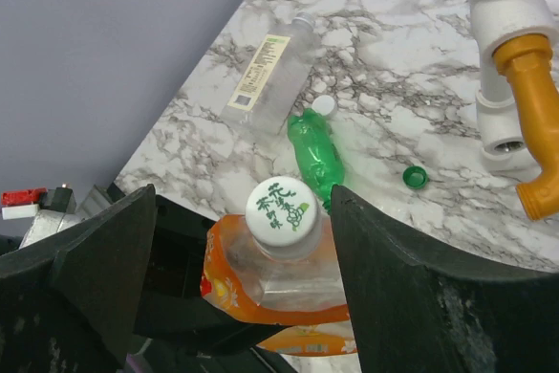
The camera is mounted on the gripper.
The vertical direction in the picture that takes the loose dark green cap located at (x=415, y=176) to the orange fitting located at (x=532, y=105) is up.
Best lateral move for the gripper to line up with the loose dark green cap located at (x=415, y=176): right.
The slim green bottle located at (x=315, y=153) is placed, relative to the orange fitting located at (x=532, y=105), to the left in this shot.
the orange fitting located at (x=532, y=105) is the destination; in depth from the camera, the loose dark green cap located at (x=415, y=176) goes closer
Along the camera's depth axis, the orange fitting located at (x=532, y=105) relative to the slim green bottle located at (x=315, y=153) is closer.
